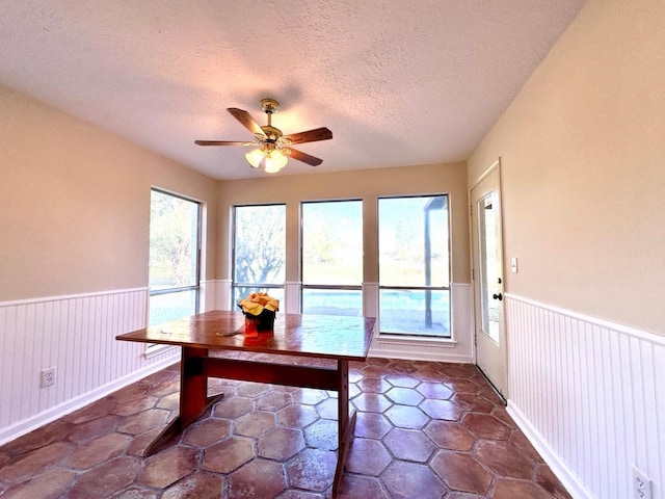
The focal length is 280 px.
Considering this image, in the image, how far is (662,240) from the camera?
3.34 ft

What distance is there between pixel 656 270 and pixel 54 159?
3.82 meters

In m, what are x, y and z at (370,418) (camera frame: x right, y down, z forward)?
(0.31, 1.36, 2.22)

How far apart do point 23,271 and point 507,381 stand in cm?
398

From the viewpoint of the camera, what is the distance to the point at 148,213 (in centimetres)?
313

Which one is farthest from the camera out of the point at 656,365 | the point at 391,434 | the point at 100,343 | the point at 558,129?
the point at 100,343

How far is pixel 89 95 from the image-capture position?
2.10 meters

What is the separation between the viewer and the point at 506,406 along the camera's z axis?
2.35m

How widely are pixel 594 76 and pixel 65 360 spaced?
4049 millimetres

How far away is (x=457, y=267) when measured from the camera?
348cm

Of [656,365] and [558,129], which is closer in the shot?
[656,365]

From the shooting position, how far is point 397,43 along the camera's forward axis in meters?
1.60

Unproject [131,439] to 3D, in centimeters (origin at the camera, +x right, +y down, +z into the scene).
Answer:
(-143, 135, 196)

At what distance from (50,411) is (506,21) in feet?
13.4

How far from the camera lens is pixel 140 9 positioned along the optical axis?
54.7 inches

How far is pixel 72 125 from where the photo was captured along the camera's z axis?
239 centimetres

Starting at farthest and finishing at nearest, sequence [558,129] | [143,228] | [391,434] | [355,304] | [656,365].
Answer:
[355,304], [143,228], [391,434], [558,129], [656,365]

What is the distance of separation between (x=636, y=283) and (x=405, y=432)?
1.68 metres

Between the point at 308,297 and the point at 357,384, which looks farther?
the point at 308,297

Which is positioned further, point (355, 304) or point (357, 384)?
point (355, 304)

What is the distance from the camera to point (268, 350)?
150cm

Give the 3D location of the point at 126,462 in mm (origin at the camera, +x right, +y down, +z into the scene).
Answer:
(-1303, 1342, 1740)

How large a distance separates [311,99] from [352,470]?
2.58 meters
